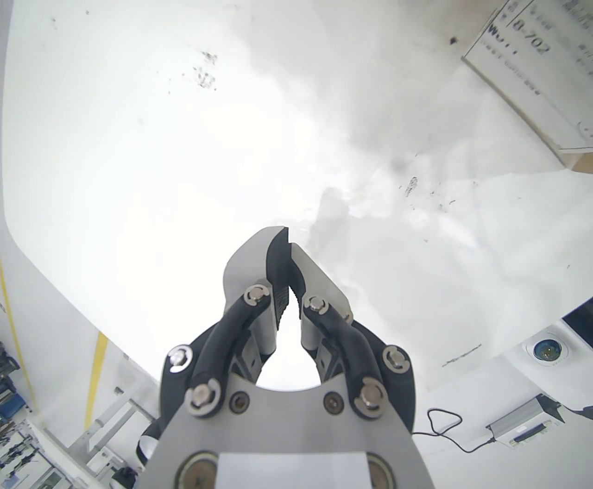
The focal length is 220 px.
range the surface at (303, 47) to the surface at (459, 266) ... 18.0 centimetres
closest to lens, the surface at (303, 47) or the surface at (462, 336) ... the surface at (303, 47)
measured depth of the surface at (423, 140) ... 13.3 centimetres
